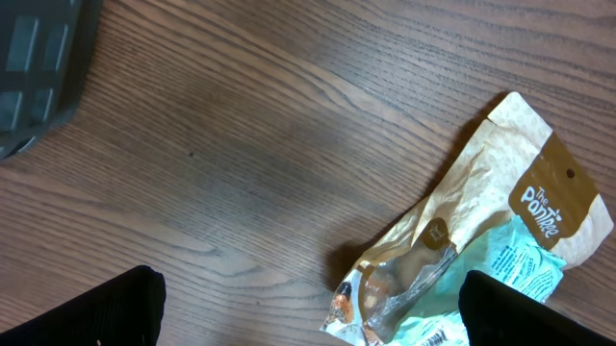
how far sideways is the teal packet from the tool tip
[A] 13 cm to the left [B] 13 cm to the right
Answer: [B]
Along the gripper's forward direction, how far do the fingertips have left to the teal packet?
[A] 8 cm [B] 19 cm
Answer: [A]
